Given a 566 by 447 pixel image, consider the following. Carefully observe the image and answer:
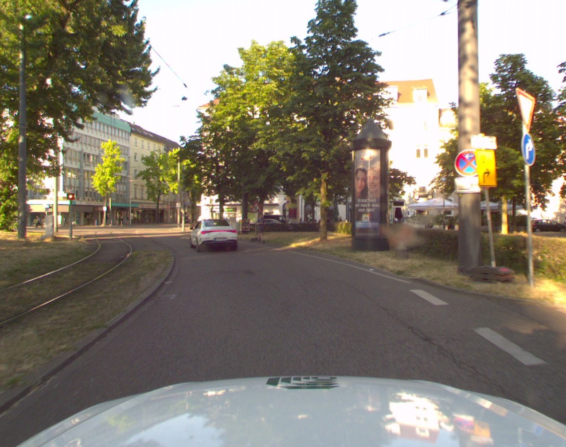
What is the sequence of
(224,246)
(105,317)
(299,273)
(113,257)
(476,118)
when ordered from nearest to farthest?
(105,317), (299,273), (113,257), (224,246), (476,118)

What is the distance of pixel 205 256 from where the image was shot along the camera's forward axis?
17.4 m

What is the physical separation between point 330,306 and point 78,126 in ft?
80.7

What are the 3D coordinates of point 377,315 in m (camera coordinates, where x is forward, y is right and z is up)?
(6.52, 1.45, -1.37)

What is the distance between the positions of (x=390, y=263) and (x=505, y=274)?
3.20m

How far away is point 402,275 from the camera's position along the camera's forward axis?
35.0 ft

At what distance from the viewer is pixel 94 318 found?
675 centimetres

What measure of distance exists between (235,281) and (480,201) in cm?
3383

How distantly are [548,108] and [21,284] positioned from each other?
22.9 meters

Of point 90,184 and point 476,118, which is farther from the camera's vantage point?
point 90,184

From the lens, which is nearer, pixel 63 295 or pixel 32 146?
pixel 63 295

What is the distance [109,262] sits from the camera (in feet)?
48.4

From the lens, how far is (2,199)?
26.7 metres

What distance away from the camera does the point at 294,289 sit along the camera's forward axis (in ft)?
29.6

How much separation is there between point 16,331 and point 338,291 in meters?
5.41

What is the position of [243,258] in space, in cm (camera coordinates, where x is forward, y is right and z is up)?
(1596, -141, -128)

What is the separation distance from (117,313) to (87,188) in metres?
74.3

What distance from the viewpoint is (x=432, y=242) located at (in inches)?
543

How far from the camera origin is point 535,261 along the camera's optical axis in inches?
365

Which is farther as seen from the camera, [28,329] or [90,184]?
[90,184]

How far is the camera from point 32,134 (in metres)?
25.7

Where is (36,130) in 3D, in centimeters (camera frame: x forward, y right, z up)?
(2632, -1485, 560)

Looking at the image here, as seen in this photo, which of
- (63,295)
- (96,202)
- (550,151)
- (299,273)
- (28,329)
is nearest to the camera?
(28,329)
